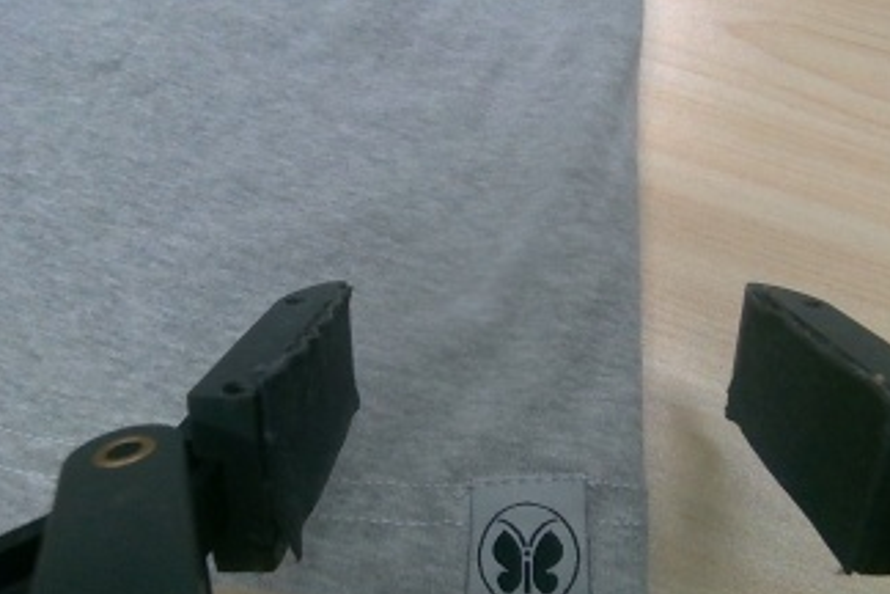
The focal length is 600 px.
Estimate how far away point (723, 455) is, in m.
0.120
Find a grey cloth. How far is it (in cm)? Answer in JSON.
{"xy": [223, 125], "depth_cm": 15.8}
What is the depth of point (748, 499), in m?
0.116
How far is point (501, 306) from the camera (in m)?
0.133
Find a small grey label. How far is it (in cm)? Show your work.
Position in the image: (526, 537)
Edges: (471, 541), (586, 541)
Apparent size = 586 - 471 = 115 px
Real size ≈ 2.1 cm
Distance from the camera = focal length * real size / apparent size = 600 * 2.1 / 115 = 11.0 cm
